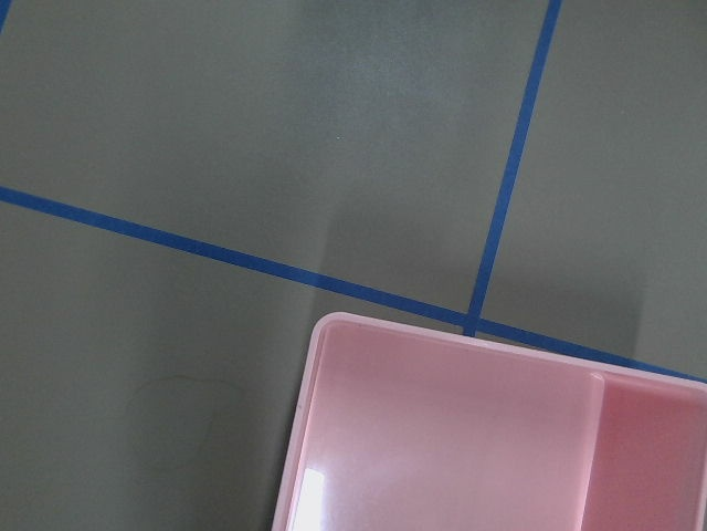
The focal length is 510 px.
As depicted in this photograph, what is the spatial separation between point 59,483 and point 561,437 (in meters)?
0.37

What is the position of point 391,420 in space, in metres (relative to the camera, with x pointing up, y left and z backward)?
(-0.117, -0.027, -0.380)

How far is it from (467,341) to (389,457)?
0.442ft

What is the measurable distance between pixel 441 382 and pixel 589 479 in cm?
13.8

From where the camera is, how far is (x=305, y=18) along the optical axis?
0.39 meters

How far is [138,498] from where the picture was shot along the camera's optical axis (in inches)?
14.43

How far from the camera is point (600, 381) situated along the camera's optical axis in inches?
15.55

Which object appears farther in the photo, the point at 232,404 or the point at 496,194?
the point at 496,194

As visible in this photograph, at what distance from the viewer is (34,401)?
0.36 m

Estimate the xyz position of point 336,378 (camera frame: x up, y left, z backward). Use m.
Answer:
(-0.085, 0.014, -0.378)

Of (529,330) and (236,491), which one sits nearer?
(236,491)

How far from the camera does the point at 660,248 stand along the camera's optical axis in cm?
40.7

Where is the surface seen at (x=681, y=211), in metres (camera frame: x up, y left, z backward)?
(0.042, -0.262, -0.410)

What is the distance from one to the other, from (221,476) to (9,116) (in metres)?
0.30

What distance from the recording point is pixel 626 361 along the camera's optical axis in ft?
1.31

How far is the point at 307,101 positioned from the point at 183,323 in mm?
191

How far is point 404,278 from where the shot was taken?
389 millimetres

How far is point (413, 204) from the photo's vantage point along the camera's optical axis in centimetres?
39.3

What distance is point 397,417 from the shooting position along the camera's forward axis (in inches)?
14.97

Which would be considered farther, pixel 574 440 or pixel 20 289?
pixel 574 440

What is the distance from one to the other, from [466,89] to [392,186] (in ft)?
0.32
